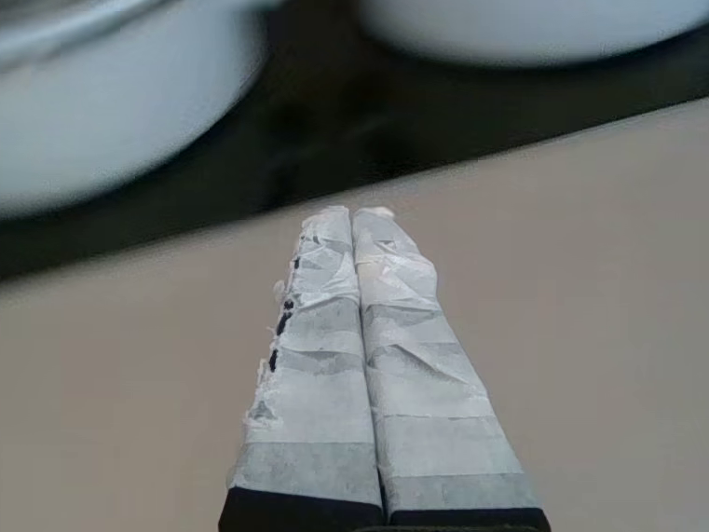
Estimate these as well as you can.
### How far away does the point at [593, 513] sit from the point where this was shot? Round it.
~10 in

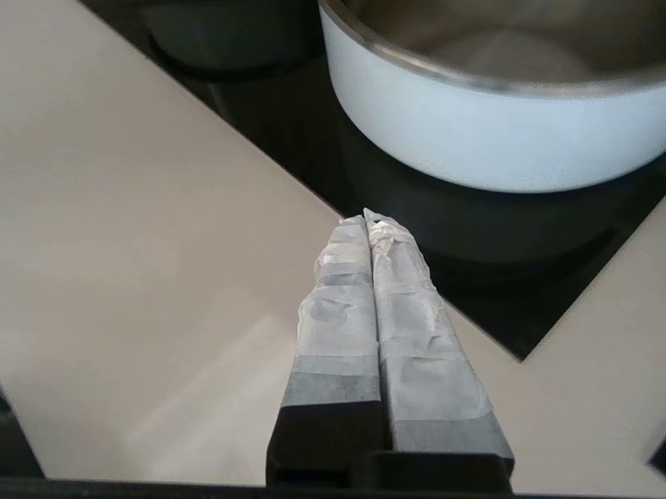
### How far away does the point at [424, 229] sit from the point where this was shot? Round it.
~13 in

